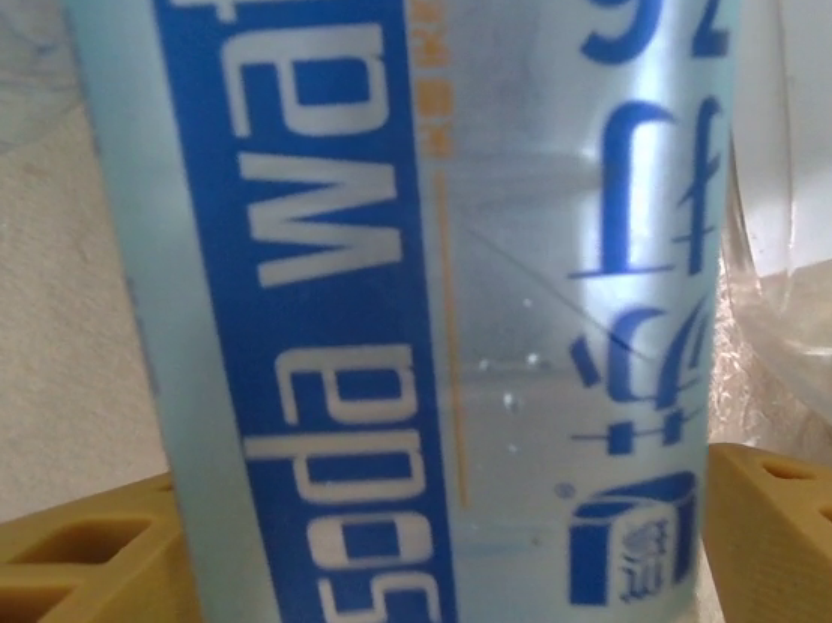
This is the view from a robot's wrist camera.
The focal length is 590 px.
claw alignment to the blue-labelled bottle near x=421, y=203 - Left 0.5 centimeters, then up 5.5 centimeters
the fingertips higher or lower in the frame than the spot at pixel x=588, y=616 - Higher
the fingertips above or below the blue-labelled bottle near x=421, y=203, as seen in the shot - Below
